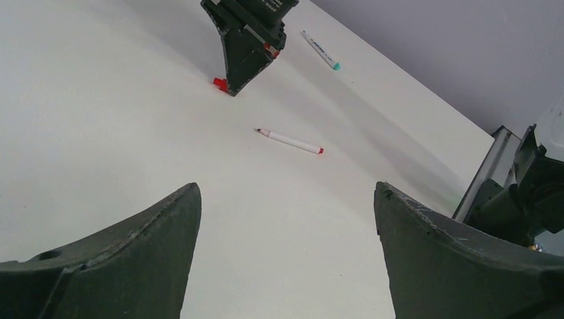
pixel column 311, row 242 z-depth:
0.34 meters
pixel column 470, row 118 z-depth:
0.69 meters
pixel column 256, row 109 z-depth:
0.44 meters
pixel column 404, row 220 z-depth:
0.11 meters
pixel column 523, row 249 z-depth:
0.08 meters
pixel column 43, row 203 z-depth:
0.28 meters
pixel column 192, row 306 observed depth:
0.27 meters
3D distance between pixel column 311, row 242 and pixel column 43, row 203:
0.24 meters
